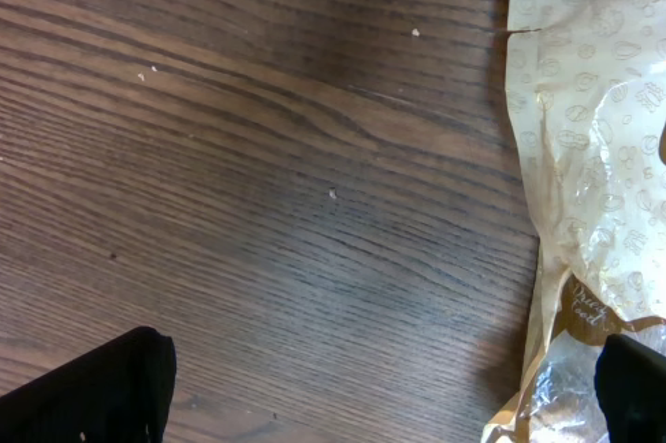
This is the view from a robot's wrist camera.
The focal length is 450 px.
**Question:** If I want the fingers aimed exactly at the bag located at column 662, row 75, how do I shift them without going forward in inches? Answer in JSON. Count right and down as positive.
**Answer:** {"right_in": 3, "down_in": -2}

